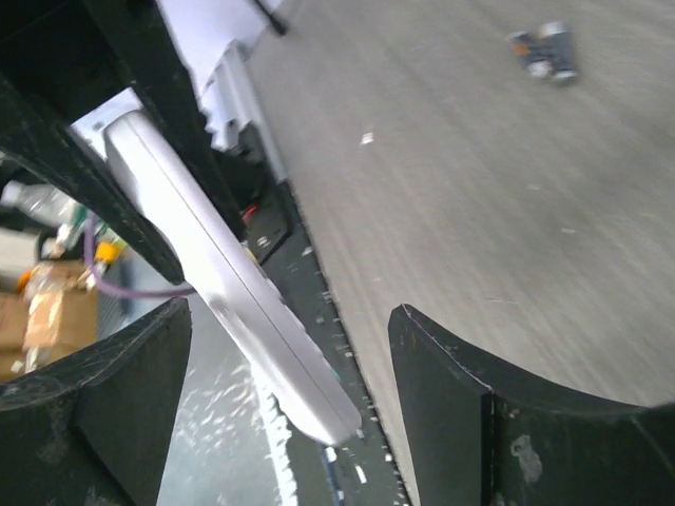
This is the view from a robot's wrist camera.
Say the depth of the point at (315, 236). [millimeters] It's 432 mm away.
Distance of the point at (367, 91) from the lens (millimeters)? About 421 mm from the camera.
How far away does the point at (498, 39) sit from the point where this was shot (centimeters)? It's roughly 32.3 cm from the lens.
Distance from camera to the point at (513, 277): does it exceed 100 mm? Yes
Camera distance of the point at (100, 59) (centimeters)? About 14.9 cm from the camera.
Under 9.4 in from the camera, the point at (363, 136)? No
